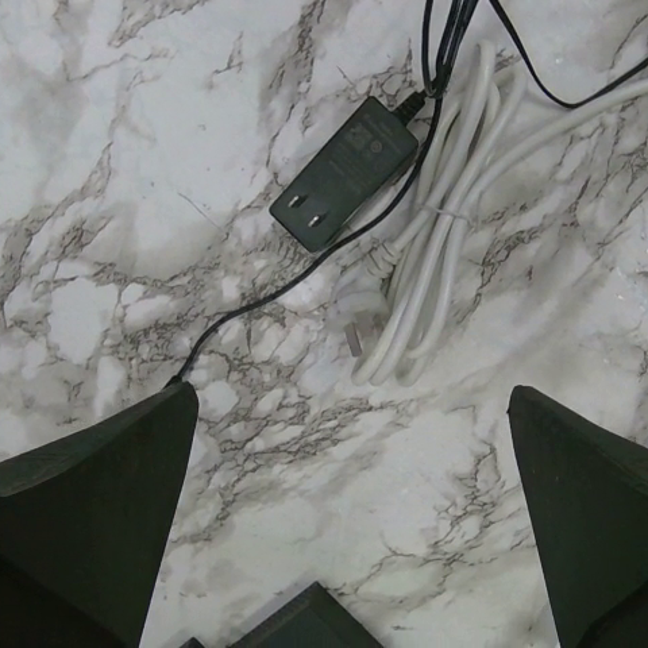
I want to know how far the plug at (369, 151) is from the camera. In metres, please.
0.247
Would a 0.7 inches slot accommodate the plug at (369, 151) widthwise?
No.
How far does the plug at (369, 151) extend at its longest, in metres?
0.078
